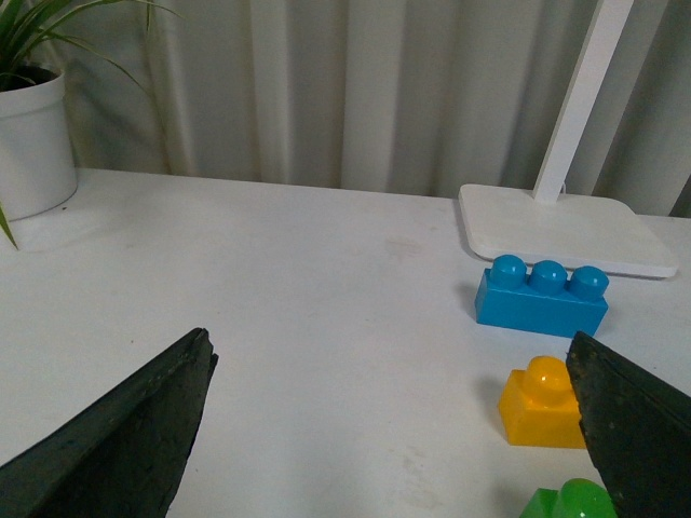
### what depth is the surface at <329, 363> at
Answer in a sentence.
The surface at <329, 363> lies at roughly 327mm from the camera.

### what depth is the surface at <677, 307> at
Answer in a sentence.
The surface at <677, 307> lies at roughly 408mm from the camera.

### what depth is the surface at <190, 423> at
Answer in a sentence.
The surface at <190, 423> lies at roughly 89mm from the camera.

### what depth is the surface at <665, 428> at
Answer in a sentence.
The surface at <665, 428> lies at roughly 72mm from the camera.

### what depth is the surface at <537, 283> at
Answer in a sentence.
The surface at <537, 283> lies at roughly 345mm from the camera.

### what depth is the surface at <330, 354> at
Answer in a sentence.
The surface at <330, 354> lies at roughly 335mm from the camera.

